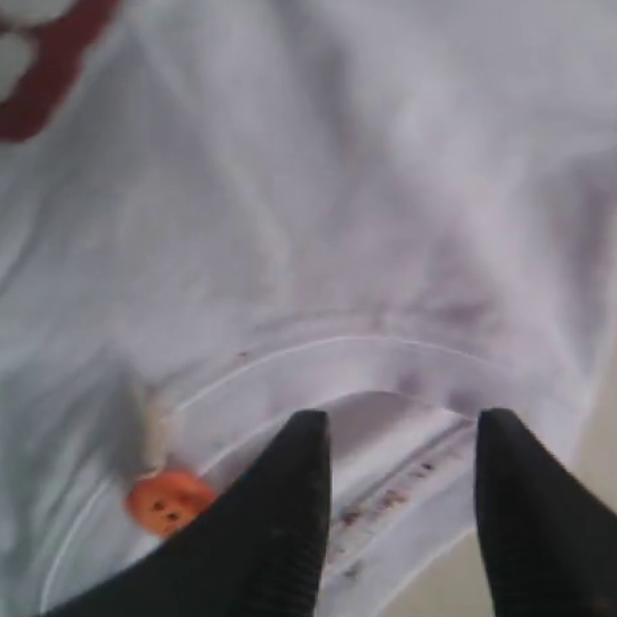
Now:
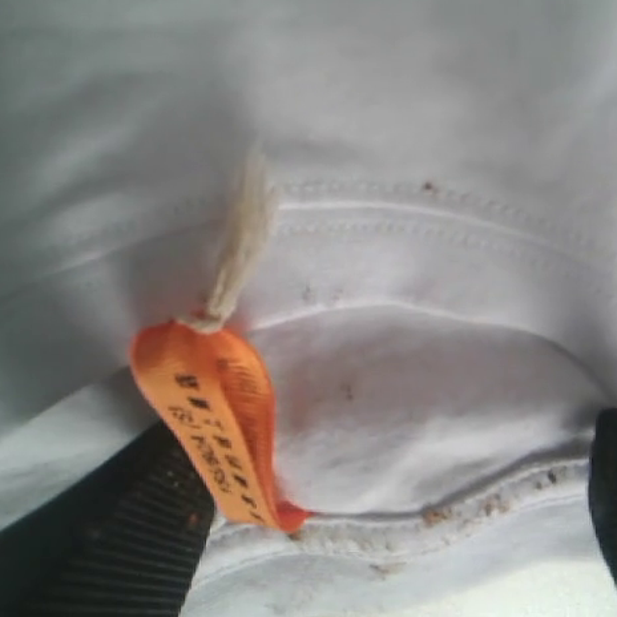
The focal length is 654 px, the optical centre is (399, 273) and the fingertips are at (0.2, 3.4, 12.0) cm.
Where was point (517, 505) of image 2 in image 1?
[413, 494]
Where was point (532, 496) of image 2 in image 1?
[420, 483]
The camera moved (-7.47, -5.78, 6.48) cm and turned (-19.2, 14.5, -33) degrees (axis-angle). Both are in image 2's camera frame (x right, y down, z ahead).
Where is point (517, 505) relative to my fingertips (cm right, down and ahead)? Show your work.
Same point in image 1: (413, 494)
Lens distortion: small
Corrected for the turn = (413, 494) rotated by (19.2, -14.5, 33) degrees = (194, 207)
Parallax in x = 194 - 517 = -323 px
Pixels from centre = 194 - 399 = -205 px
Depth = (focal length · move right - pixels from centre · move ahead) / parallax = (654 · (-7.47) - (-205) · 6.48) / (-323) = (-4885.38 - (-1328.4)) / (-323) = -3556.98 / (-323) = 11.0 cm
Right of the camera = (x - centre x) · depth / focal length = (517 - 399) · 11.0 / 654 = 2.0 cm
Down from the camera = (y - centre y) · depth / focal length = (505 - 273) · 11.0 / 654 = 3.9 cm
From the fingertips = (right, down, depth) - fingertips = (2.0, 3.9, 11.0) - (0.2, 3.4, 12.0) = (1.8, 0.5, -1.0) cm
Is that point where the fingertips would close? yes
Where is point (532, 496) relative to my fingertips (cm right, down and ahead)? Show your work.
Same point in image 1: (420, 483)
Lens distortion: small
Corrected for the turn = (420, 483) rotated by (19.2, -14.5, 33) degrees = (206, 202)
Parallax in x = 206 - 532 = -326 px
Pixels from centre = 206 - 399 = -193 px
Depth = (focal length · move right - pixels from centre · move ahead) / parallax = (654 · (-7.47) - (-193) · 6.48) / (-326) = (-4885.38 - (-1250.64)) / (-326) = -3634.74 / (-326) = 11.1 cm
Right of the camera = (x - centre x) · depth / focal length = (532 - 399) · 11.1 / 654 = 2.3 cm
Down from the camera = (y - centre y) · depth / focal length = (496 - 273) · 11.1 / 654 = 3.8 cm
From the fingertips = (right, down, depth) - fingertips = (2.3, 3.8, 11.1) - (0.2, 3.4, 12.0) = (2.1, 0.4, -0.9) cm
Is that point where the fingertips would close? maybe
